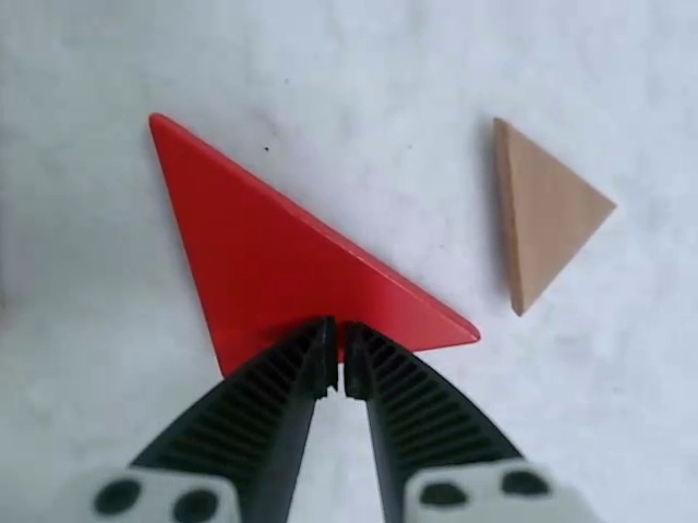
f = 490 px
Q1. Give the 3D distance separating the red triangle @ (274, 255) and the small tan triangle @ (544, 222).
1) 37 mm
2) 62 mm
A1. 2

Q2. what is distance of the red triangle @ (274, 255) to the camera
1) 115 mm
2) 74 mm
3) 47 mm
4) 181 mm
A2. 1

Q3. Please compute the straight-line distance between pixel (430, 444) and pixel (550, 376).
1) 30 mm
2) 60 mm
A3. 2

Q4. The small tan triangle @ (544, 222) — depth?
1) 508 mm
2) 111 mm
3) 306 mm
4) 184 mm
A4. 2

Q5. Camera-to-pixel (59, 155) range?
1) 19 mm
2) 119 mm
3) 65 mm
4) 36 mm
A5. 2

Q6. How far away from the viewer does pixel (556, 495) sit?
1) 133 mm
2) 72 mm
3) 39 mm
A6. 2

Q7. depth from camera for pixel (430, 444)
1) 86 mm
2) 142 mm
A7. 1

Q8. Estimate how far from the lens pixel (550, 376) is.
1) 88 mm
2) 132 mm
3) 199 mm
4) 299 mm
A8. 2

